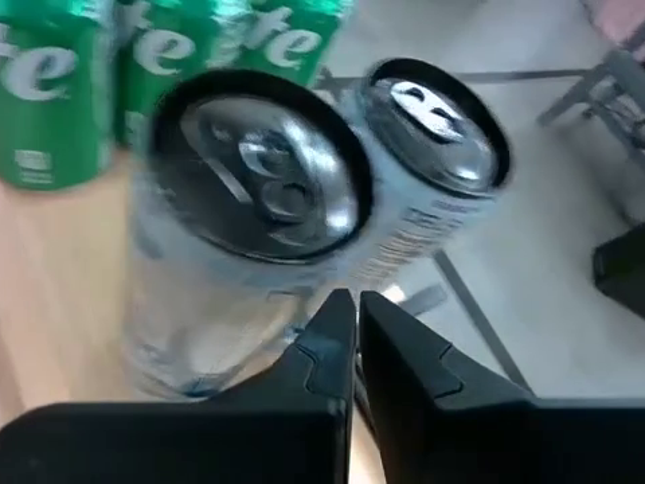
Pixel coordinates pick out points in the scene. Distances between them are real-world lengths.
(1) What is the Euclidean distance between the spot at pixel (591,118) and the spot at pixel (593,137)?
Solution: 7.9 in
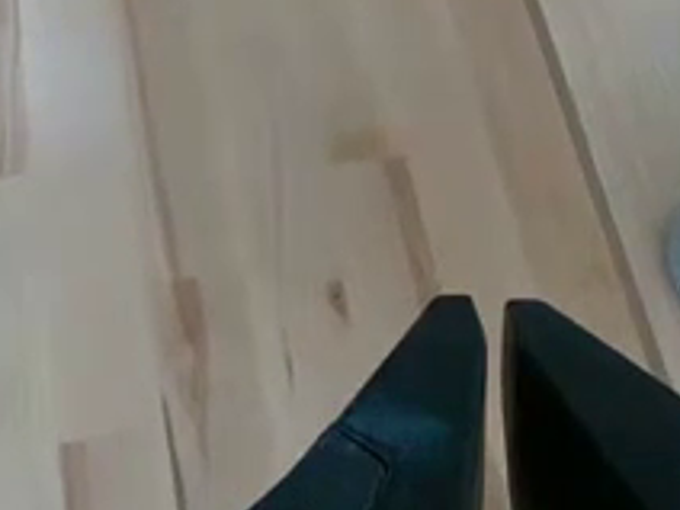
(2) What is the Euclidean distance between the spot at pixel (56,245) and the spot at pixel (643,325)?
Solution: 10.7 in
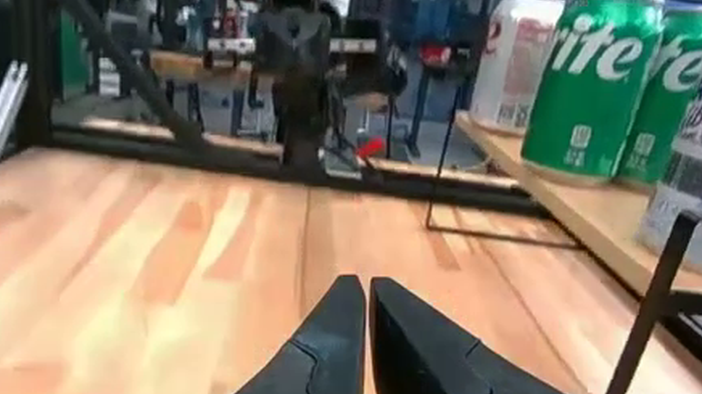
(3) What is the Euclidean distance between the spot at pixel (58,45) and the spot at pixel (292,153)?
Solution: 14.1 in
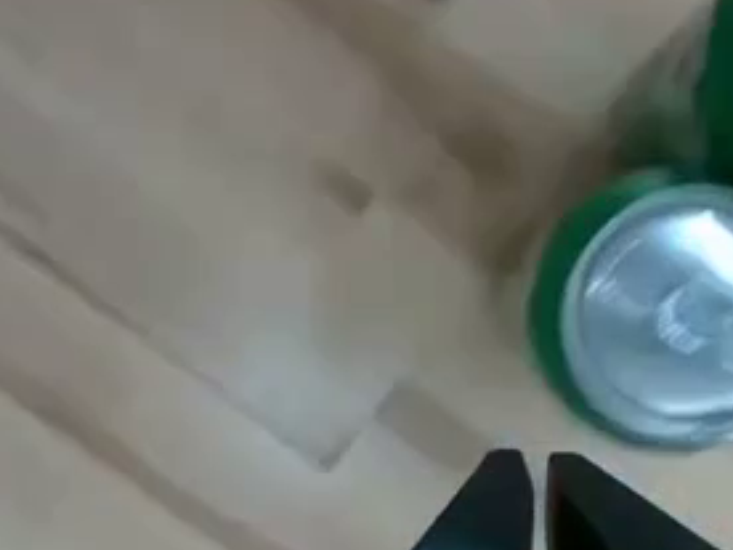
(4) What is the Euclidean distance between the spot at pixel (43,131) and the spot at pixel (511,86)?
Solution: 6.2 in
